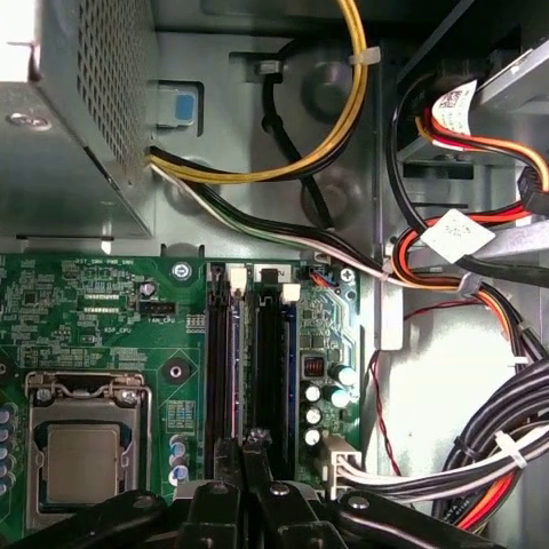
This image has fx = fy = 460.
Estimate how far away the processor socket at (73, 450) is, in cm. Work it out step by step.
True span ≈ 5.0 cm
Opposite edges: (29, 450), (150, 450)
Apparent span = 150 − 29 = 121 px
Depth = focal length × true span / apparent span = 460 × 5.0 / 121 = 19.0 cm
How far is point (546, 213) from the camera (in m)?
0.128
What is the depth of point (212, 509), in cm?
9.4
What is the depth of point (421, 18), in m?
0.196
